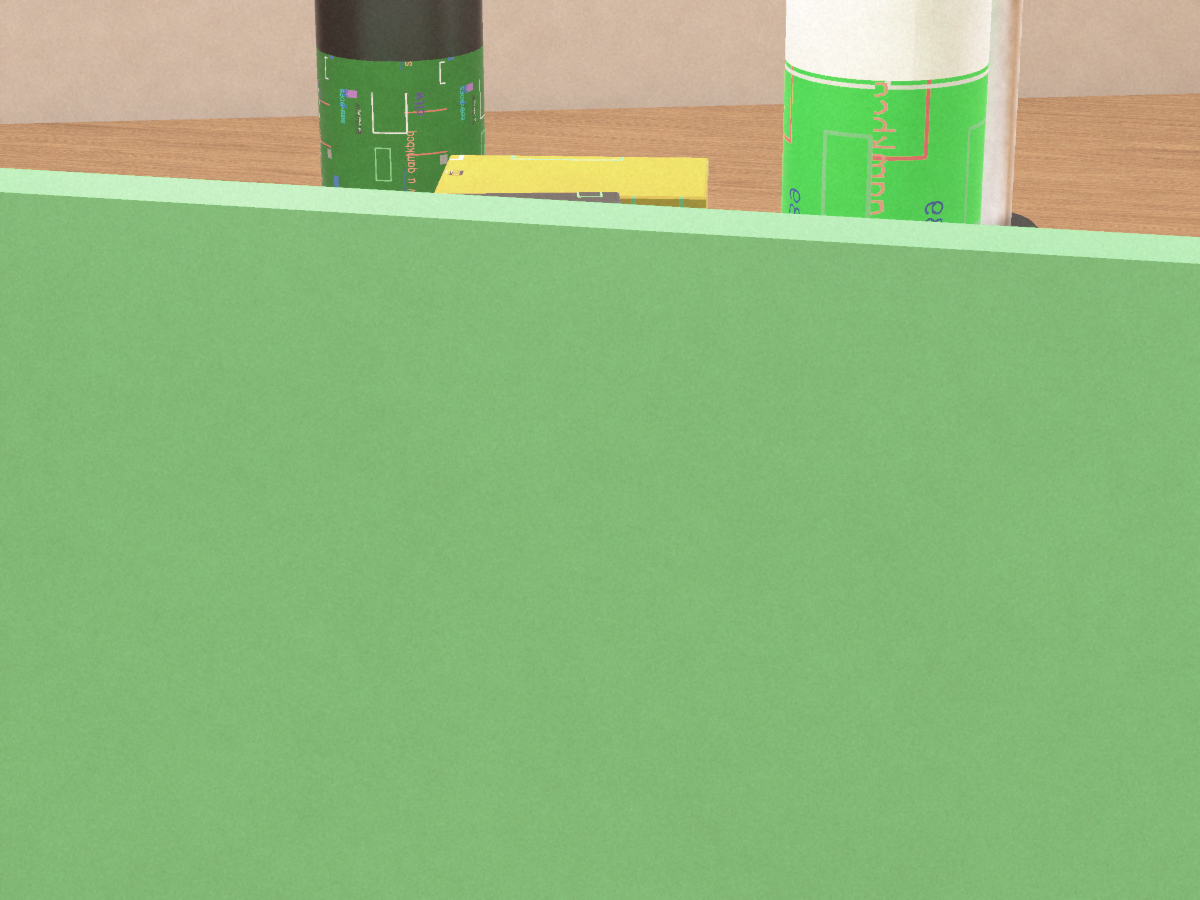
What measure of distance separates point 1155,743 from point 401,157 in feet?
2.195

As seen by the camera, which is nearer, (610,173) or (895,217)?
(610,173)

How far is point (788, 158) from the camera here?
3.727 feet

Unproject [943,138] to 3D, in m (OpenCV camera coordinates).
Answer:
(0.146, -0.132, 1.105)

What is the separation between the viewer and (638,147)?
4.322m

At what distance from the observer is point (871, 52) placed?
3.571 feet

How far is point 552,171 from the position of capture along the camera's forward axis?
0.954 meters

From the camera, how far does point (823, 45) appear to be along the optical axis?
109.8 cm

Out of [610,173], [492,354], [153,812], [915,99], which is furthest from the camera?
[915,99]

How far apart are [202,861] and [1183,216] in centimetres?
345.7

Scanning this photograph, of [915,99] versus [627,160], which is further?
[915,99]

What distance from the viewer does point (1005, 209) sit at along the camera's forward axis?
1.311m

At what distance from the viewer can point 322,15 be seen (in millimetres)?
1164

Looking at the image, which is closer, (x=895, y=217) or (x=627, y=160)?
(x=627, y=160)

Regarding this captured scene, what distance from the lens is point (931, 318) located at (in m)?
0.541

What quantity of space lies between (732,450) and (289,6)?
401.9 cm

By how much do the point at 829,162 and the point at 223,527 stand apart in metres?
0.567

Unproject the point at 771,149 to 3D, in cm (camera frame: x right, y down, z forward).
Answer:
(28.4, -49.7, 430.8)

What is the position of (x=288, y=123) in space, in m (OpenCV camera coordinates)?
(-0.536, -0.562, 4.486)

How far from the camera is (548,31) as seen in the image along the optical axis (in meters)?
4.530

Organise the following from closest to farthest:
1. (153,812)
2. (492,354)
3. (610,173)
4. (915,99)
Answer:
(492,354) < (153,812) < (610,173) < (915,99)

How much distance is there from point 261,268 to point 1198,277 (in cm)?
20.0

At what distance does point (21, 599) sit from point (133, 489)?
4.3 cm
